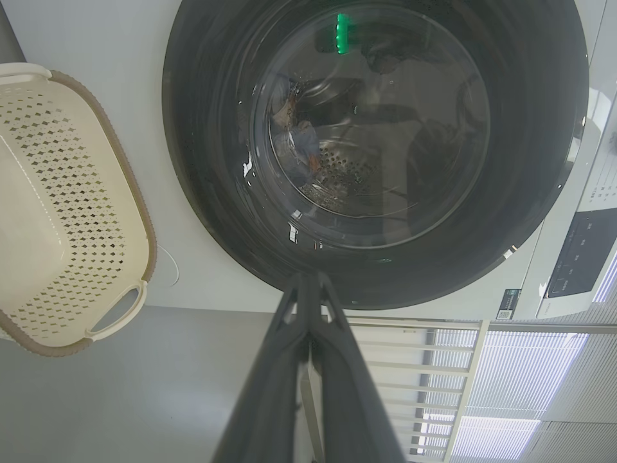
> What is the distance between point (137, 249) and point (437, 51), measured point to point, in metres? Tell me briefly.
They're about 0.472 m apart.
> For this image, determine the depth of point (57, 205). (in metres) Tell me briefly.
Its depth is about 0.448 m.
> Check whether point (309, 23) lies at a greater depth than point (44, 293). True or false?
false
